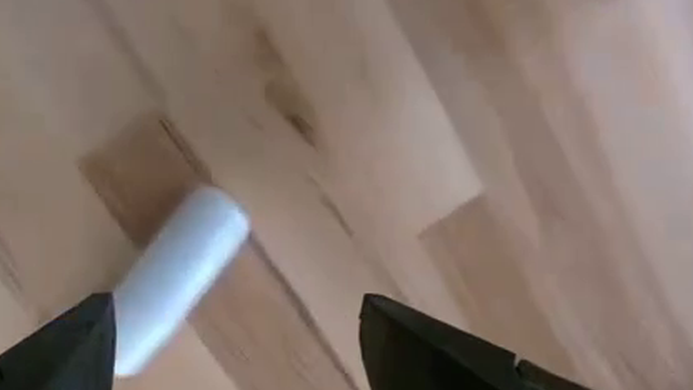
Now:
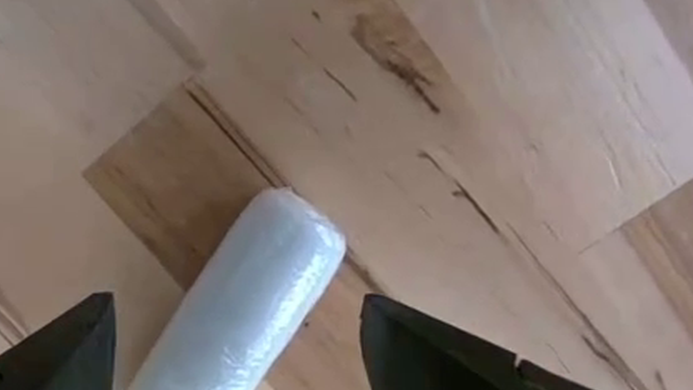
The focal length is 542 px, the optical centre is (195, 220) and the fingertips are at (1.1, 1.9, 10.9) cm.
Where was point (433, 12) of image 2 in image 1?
[316, 85]
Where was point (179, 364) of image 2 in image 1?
[134, 299]
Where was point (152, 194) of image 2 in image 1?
[122, 181]
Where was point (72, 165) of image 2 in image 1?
[69, 157]
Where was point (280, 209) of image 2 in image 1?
[212, 201]
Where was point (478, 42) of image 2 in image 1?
[342, 106]
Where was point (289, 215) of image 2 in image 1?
[216, 203]
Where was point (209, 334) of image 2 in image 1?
[154, 285]
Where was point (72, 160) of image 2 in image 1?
[70, 154]
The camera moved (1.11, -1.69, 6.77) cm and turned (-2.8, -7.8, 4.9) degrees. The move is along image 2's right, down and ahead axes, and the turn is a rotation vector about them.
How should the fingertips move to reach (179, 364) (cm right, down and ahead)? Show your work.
Same point in image 1: (134, 299)
Lens distortion: small
With the camera's turn undone = (134, 299) rotated by (2.8, 7.8, -4.9) degrees = (214, 273)
Disparity in y = 273 − 364 = -91 px
Pixels from centre = 273 − 220 = 53 px
Depth = (focal length × move down − pixels from centre × move ahead) ÷ disparity = (542 × (-1.69) − 53 × 6.77) ÷ (-91) = (-915.98 − 358.81) ÷ (-91) = -1274.79 ÷ (-91) = 14.0 cm
Right of the camera = (x − centre x) × depth ÷ focal length = (179 − 195) × 14.0 ÷ 542 = -0.4 cm
Down from the camera = (y − centre y) × depth ÷ focal length = (364 − 220) × 14.0 ÷ 542 = 3.7 cm
Offset = (right, down, depth) − fingertips = (-0.4, 3.7, 14.0) − (1.1, 1.9, 10.9) = (-1.5, 1.8, 3.1) cm
Would closing now pinch that exact spot? no
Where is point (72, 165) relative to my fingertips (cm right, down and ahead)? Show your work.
Same point in image 1: (69, 157)
Lens distortion: small
With the camera's turn undone = (69, 157) rotated by (2.8, 7.8, -4.9) degrees = (138, 139)
Disparity in x = 138 − 72 = 66 px
Pixels from centre = 138 − 195 = -57 px
Depth = (focal length × move right − pixels from centre × move ahead) ÷ disparity = (542 × 1.11 − (-57) × 6.77) ÷ 66 = (601.62 − (-385.89)) ÷ 66 = 987.51 ÷ 66 = 15.0 cm
Right of the camera = (x − centre x) × depth ÷ focal length = (72 − 195) × 15.0 ÷ 542 = -3.4 cm
Down from the camera = (y − centre y) × depth ÷ focal length = (165 − 220) × 15.0 ÷ 542 = -1.5 cm
Offset = (right, down, depth) − fingertips = (-3.4, -1.5, 15.0) − (1.1, 1.9, 10.9) = (-4.5, -3.4, 4.1) cm
Would closing now pinch that exact spot? no
